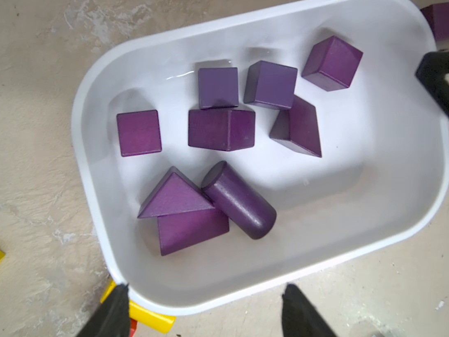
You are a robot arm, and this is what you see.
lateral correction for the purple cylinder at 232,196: right
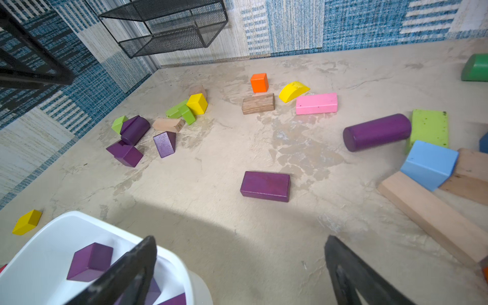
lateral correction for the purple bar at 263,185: right
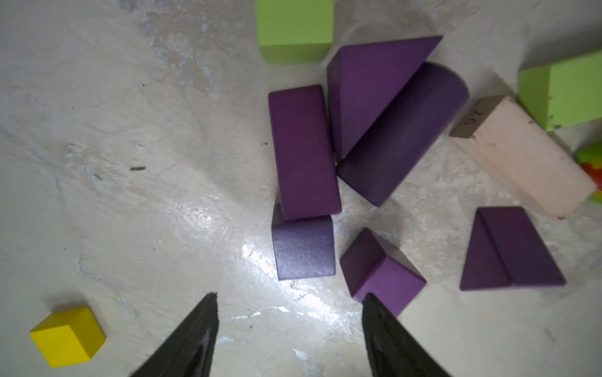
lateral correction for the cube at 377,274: right
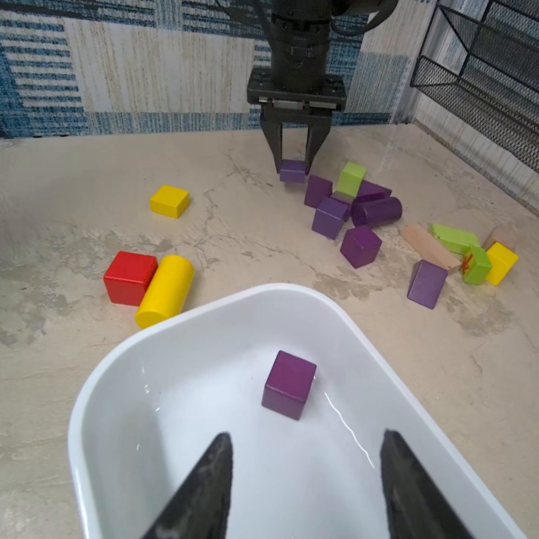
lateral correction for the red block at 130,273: left
